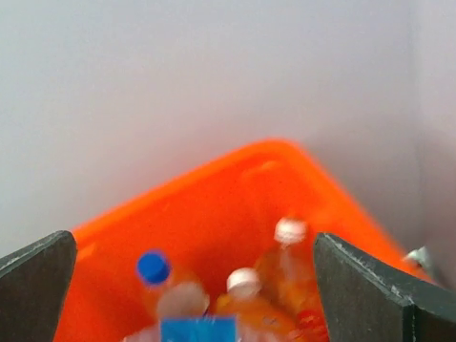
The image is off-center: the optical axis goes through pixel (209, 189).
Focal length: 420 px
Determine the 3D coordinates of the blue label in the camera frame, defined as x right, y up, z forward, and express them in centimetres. (-1.0, -12.7, 35.0)
